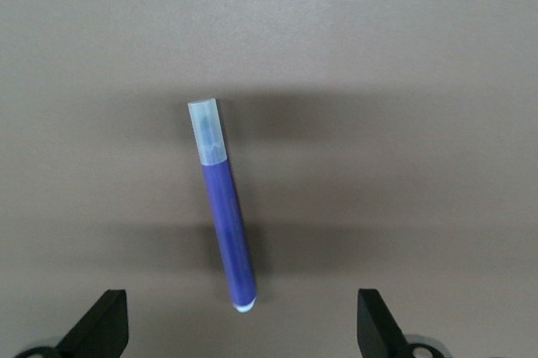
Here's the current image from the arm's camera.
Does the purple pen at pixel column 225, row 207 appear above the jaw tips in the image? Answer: Yes.
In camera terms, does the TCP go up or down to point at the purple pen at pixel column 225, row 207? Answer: Up.
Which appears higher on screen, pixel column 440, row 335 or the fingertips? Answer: The fingertips.
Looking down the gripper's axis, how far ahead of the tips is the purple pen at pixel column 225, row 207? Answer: 0.056 m.
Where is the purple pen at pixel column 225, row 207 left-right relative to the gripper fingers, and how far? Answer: 0.013 m to the left.
